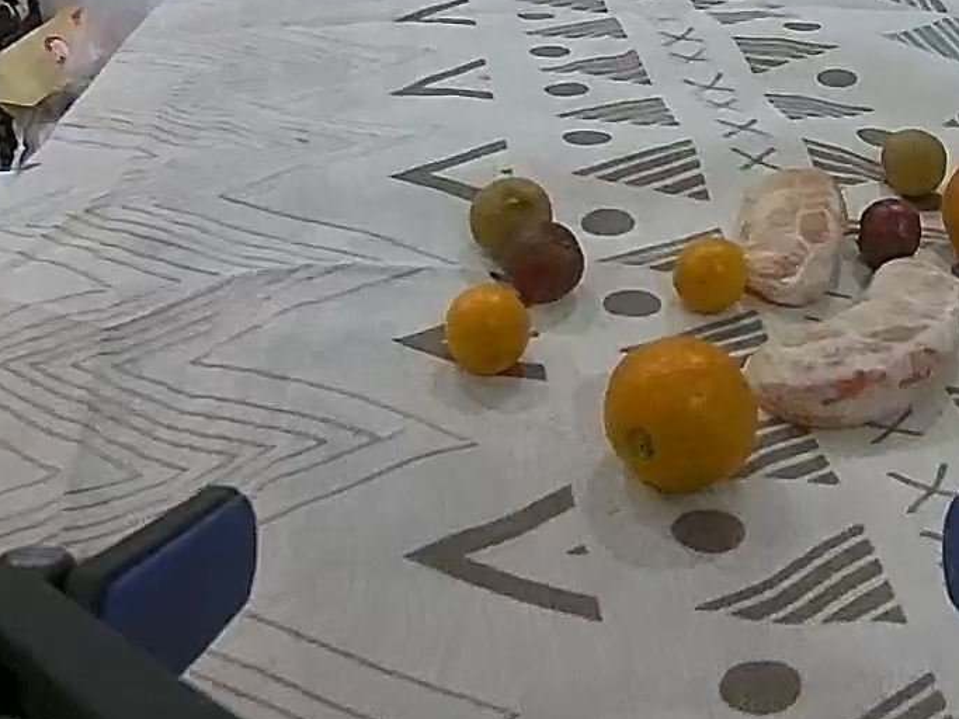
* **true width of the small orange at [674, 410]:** 3.7 cm
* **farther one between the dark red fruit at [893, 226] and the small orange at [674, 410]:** the dark red fruit
